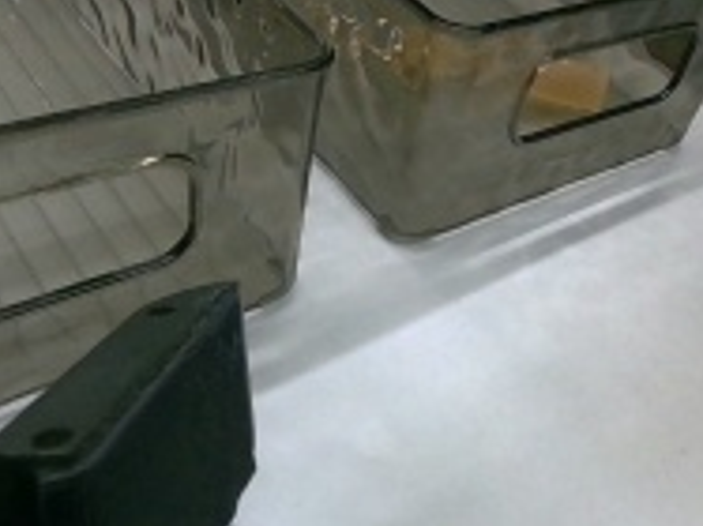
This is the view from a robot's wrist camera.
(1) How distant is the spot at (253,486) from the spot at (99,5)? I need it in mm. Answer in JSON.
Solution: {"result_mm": 185}
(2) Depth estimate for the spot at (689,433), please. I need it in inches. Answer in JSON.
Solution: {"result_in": 9}
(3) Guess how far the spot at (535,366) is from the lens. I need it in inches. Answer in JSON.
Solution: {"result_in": 9}
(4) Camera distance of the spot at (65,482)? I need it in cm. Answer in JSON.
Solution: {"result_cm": 6}
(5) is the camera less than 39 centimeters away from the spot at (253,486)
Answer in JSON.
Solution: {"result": true}
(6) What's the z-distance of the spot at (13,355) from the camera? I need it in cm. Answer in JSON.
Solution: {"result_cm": 19}
